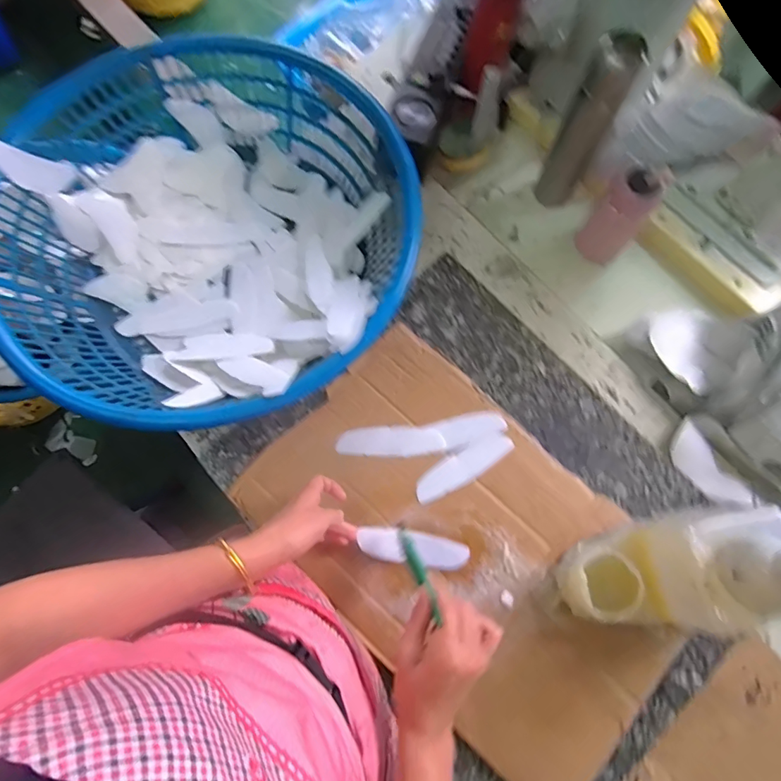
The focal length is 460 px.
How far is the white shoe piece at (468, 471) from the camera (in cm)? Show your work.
Edges: (416, 492), (512, 441)
Real span ≈ 13.8 cm
Apparent span = √((512 − 416)² + (492 − 441)²) = 109 px
Depth = focal length × real span ÷ apparent span = 460 × 13.8 ÷ 109 = 58.2 cm
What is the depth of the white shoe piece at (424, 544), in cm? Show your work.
Edges: (356, 539), (469, 557)
Real span ≈ 13.7 cm
Apparent span = √((469 − 356)² + (557 − 539)²) = 114 px
Depth = focal length × real span ÷ apparent span = 460 × 13.7 ÷ 114 = 55.3 cm
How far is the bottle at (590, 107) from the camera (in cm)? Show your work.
Edges: (633, 31), (545, 207)
Real span ≈ 26.9 cm
Apparent span = √((633 − 545)² + (207 − 31)²) = 197 px
Depth = focal length × real span ÷ apparent span = 460 × 26.9 ÷ 197 = 62.8 cm
